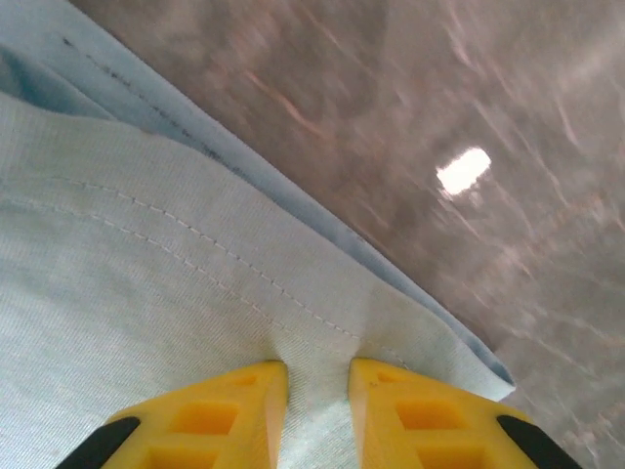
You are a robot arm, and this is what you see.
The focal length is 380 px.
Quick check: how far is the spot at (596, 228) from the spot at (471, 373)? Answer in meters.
Looks like 0.04m.
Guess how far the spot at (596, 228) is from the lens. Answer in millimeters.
Close to 81mm.
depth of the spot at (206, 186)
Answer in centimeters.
It's about 7cm away.
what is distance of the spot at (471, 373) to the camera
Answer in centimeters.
Somewhere near 9cm.
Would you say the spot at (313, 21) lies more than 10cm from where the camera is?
no
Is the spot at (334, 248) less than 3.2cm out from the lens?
no
